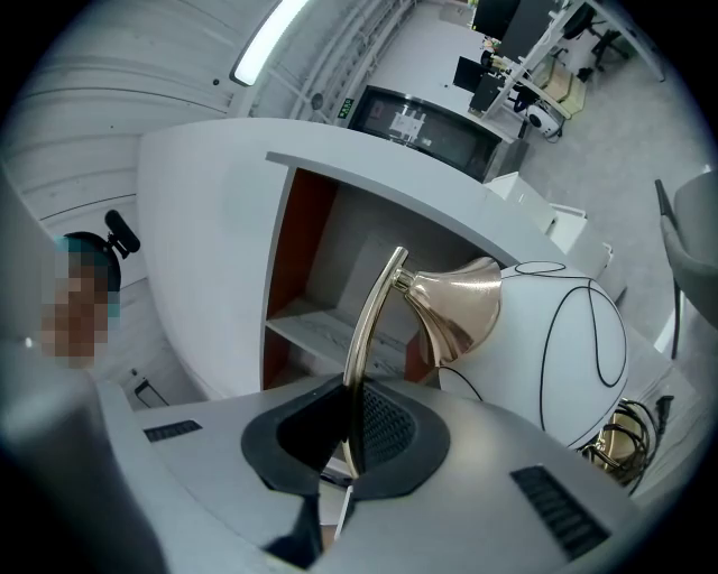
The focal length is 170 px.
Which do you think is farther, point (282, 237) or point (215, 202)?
point (215, 202)

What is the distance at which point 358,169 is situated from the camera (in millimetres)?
260

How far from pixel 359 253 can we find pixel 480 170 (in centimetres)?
315.4

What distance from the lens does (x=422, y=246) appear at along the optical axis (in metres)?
0.28

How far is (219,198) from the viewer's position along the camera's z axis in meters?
0.36

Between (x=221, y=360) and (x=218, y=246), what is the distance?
2.195ft

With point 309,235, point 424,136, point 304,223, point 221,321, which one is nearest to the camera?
point 304,223

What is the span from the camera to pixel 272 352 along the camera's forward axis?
355mm

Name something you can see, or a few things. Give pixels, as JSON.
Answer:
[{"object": "trumpet-shaped brass fitting", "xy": [460, 313]}]

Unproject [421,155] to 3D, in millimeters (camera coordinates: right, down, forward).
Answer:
(102, -212, 224)

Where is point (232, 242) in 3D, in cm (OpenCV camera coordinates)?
(-34.6, -12.1, 39.9)

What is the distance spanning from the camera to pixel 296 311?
0.32 m

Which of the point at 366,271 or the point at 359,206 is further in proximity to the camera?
the point at 366,271

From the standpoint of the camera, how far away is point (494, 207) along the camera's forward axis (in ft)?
0.72

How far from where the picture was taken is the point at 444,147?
2.05 m

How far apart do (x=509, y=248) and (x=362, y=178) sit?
10.73 inches

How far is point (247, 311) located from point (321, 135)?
513 mm

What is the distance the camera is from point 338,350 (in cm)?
28.3
